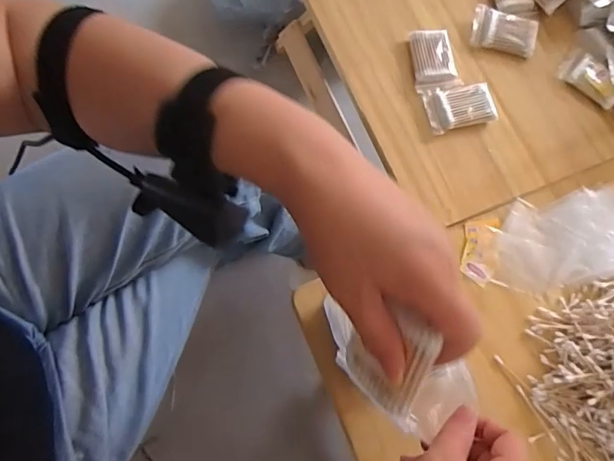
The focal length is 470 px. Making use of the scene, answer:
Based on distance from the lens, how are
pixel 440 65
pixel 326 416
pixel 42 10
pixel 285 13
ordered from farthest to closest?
pixel 285 13 > pixel 326 416 > pixel 440 65 > pixel 42 10

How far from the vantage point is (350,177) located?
247mm

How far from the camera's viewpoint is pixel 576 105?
0.697 m

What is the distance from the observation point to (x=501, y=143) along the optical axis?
0.666 metres

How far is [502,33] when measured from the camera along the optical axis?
694mm

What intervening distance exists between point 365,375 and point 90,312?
31.6cm

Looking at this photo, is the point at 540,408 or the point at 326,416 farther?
the point at 326,416

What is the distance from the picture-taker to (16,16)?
0.275 meters

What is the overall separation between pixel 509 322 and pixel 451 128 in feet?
0.865

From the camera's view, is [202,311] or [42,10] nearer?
[42,10]

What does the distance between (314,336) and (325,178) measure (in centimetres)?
36.5

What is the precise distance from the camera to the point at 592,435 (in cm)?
57.9

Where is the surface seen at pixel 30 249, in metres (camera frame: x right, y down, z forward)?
(-0.271, 0.019, 0.451)

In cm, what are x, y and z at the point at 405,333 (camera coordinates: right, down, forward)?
(5.3, 5.5, 26.0)

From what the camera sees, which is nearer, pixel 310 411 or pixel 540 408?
pixel 540 408

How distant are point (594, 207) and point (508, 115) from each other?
16.7 cm

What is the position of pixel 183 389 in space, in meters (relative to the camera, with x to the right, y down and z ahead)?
(-0.278, 0.359, 1.063)

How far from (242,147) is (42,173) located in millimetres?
331

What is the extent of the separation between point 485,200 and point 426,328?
442 millimetres

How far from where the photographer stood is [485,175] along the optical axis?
65.5cm

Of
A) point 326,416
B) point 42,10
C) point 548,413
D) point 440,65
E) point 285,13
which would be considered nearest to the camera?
point 42,10

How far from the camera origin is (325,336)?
57.4 centimetres

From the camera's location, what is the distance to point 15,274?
450 millimetres
